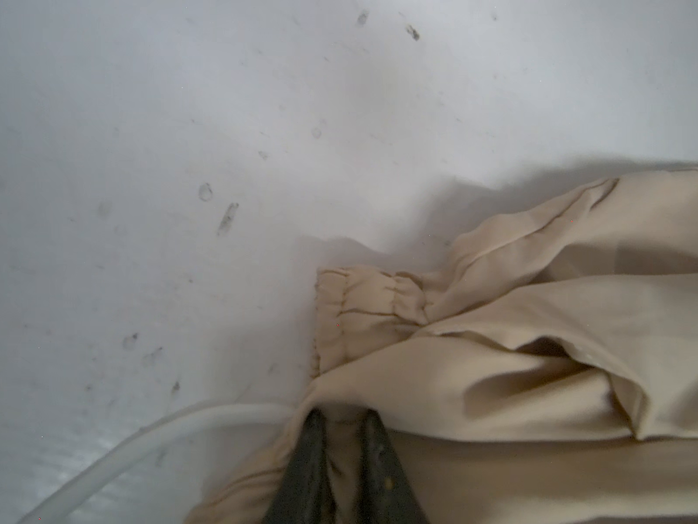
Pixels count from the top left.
Input: Where along the depth axis is pixel x=203, y=111, counting from the camera?
a: 161 mm
b: 267 mm
c: 97 mm
Output: c: 97 mm
Input: Guess how far pixel x=254, y=443 is from the lens.
a: 97 mm
b: 167 mm
c: 289 mm
d: 56 mm
Output: a: 97 mm
Input: I want to know how far pixel x=404, y=310 is from the camera.
a: 53 mm
b: 108 mm
c: 26 mm
Output: b: 108 mm
Input: Tell me: pixel x=111, y=388 or pixel x=398, y=252, which is nearer the camera?
a: pixel x=398, y=252
b: pixel x=111, y=388
Output: b: pixel x=111, y=388
Input: How far does pixel x=15, y=221 lie from the point of view of this shot?
a: 46 mm
b: 26 mm
c: 140 mm
d: 80 mm
Output: d: 80 mm
Input: Is distance camera to pixel x=340, y=261 smaller than 80 mm?
a: No
b: Yes
Output: a: No
Input: In three-dimensional space, how far apart are pixel x=404, y=310 and pixel x=15, y=221?
a: 71 mm
b: 120 mm
c: 41 mm
d: 24 mm
Output: b: 120 mm
